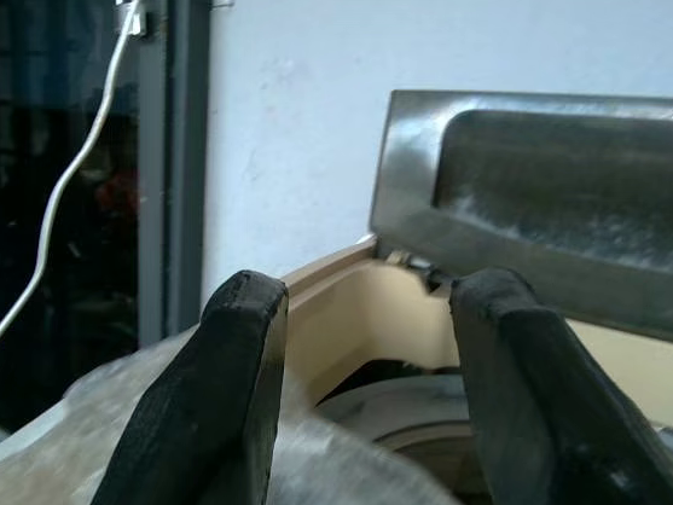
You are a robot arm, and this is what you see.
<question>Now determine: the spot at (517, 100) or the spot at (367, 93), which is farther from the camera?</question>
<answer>spot at (367, 93)</answer>
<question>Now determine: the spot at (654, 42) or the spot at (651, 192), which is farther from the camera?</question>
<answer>spot at (654, 42)</answer>
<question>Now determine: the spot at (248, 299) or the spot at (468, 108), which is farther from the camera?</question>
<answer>spot at (468, 108)</answer>
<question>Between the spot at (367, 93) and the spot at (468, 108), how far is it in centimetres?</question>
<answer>20.9</answer>
